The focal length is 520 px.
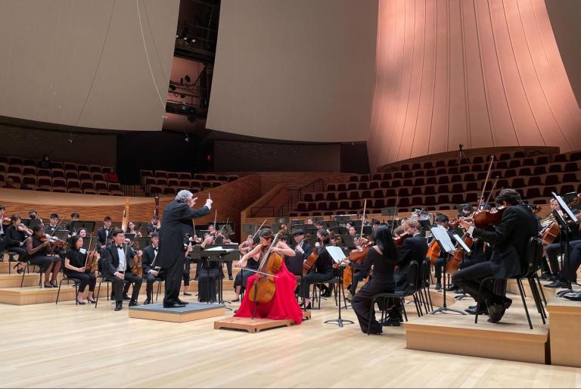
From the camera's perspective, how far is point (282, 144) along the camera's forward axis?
21.2 meters

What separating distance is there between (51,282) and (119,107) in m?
8.74

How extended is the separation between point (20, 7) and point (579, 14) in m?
14.5

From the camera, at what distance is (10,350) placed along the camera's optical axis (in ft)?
16.1

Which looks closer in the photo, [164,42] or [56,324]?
[56,324]

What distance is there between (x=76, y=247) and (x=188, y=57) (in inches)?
465

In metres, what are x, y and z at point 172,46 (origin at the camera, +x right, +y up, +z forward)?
(-3.73, 4.69, 16.53)

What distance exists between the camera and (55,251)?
9.48m

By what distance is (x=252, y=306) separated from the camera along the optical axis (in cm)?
635

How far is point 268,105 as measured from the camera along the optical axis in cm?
1864

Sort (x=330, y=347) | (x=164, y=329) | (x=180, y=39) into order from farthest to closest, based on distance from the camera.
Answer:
(x=180, y=39) → (x=164, y=329) → (x=330, y=347)

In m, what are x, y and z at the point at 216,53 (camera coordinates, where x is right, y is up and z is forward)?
(-2.45, 4.68, 17.30)

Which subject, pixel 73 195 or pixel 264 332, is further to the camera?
pixel 73 195

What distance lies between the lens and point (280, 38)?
17.9 m

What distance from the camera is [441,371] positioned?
394 centimetres

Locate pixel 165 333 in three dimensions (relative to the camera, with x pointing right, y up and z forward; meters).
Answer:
(-1.38, -1.53, 5.77)

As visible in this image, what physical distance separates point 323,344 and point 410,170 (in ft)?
40.5

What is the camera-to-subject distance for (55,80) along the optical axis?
49.6ft

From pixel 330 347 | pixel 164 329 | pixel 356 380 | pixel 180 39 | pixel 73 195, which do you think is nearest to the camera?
pixel 356 380

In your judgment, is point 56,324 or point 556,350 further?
point 56,324

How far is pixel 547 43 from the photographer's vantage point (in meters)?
16.4

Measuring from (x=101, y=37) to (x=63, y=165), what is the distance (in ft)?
14.3

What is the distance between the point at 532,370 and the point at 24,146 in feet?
57.7
